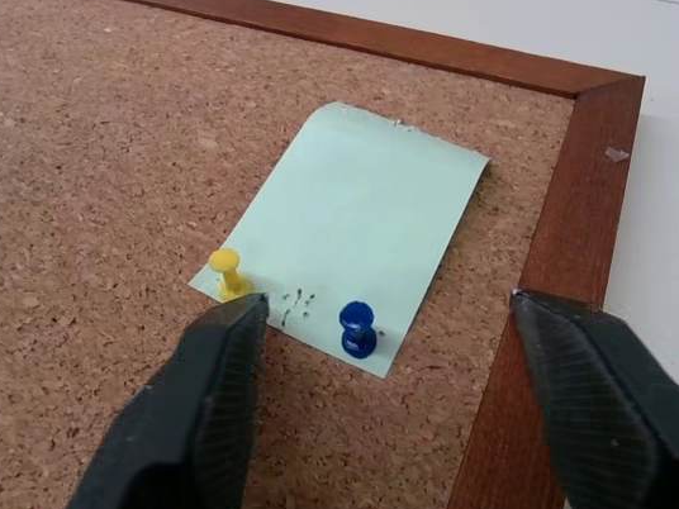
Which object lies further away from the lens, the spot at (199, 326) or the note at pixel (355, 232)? the note at pixel (355, 232)
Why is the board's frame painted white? It isn't; the frame is brown.
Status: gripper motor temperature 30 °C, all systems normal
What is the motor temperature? 30 °C
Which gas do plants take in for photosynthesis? Carbon dioxide
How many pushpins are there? There are two pushpins.
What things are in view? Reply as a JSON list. ["cork board", "wooden frame", "pale green paper", "yellow pushpin", "blue pushpin", "black gripper fingers"]
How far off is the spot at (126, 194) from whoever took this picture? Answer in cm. approximately 13.6 centimetres
